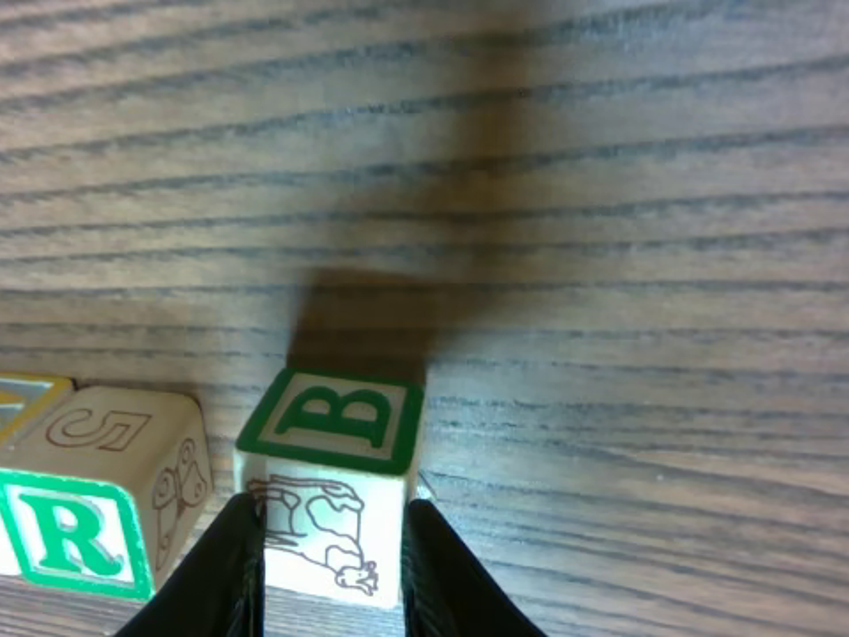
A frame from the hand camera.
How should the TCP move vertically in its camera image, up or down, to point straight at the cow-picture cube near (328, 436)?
up

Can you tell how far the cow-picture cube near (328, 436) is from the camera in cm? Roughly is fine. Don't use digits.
ten centimetres

